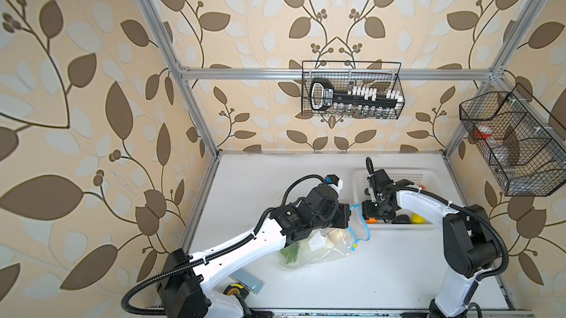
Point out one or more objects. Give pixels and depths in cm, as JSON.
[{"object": "yellow black tape measure", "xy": [233, 288], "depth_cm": 79.7}, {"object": "grey blue flat plate", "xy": [250, 282], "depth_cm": 79.7}, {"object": "red capped item in basket", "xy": [485, 132], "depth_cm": 82.0}]
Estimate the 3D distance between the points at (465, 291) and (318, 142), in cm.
85.6
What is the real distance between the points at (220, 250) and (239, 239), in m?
0.04
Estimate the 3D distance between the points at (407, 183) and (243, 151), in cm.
86.9
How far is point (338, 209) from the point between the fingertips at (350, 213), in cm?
10.5
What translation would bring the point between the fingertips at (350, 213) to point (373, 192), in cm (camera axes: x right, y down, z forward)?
8.2, -6.4, 4.9
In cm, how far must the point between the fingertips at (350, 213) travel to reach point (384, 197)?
11.6
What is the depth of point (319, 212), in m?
0.58
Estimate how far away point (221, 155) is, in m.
1.24
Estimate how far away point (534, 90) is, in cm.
78.1
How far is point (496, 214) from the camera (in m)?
0.95
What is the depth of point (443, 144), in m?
1.24
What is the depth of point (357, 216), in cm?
87.8
